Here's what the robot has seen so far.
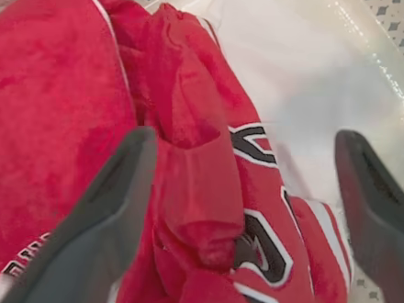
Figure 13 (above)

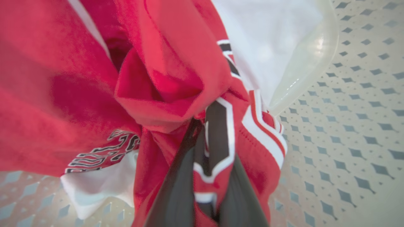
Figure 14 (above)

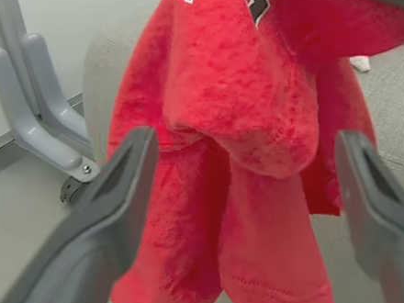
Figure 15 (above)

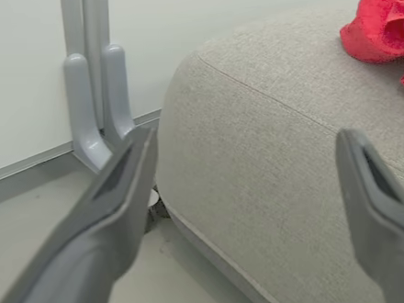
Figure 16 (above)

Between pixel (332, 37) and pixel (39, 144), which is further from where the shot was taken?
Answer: pixel (39, 144)
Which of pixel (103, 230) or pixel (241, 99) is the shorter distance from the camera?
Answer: pixel (103, 230)
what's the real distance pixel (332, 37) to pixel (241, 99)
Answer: 14.0 cm
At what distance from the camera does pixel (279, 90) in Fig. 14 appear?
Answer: 17.8 cm
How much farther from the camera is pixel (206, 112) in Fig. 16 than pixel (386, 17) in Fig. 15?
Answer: 34.9 cm
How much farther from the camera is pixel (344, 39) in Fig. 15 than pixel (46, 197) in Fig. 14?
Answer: 7.3 cm
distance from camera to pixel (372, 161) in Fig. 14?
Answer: 9.3 cm
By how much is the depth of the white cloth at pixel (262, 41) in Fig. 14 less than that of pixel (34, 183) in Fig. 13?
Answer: 3.3 cm
